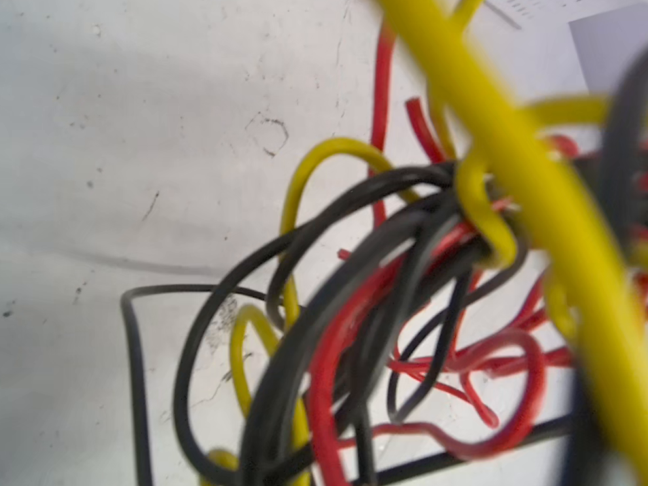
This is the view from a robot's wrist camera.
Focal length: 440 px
distance from camera to pixel column 59, row 423 ... 13 centimetres
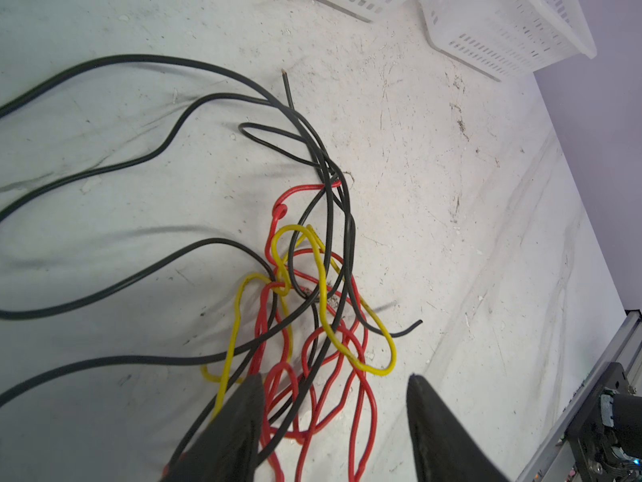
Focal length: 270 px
distance from camera to pixel column 402, row 207 ... 24 centimetres
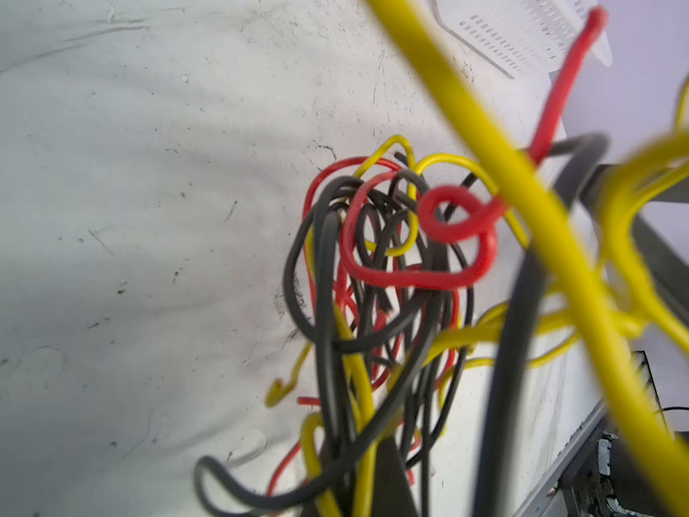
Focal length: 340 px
distance from camera to pixel column 318, row 277 ... 8 centimetres
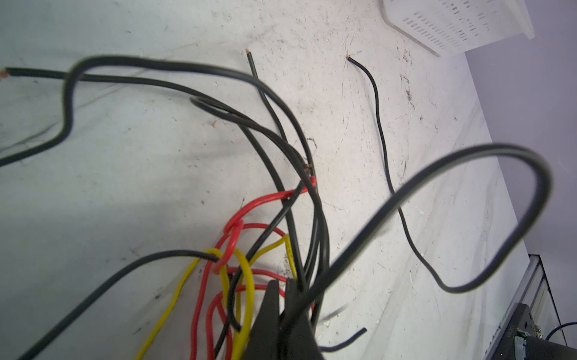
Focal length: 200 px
distance from camera to pixel column 287, row 318 ... 7 centimetres
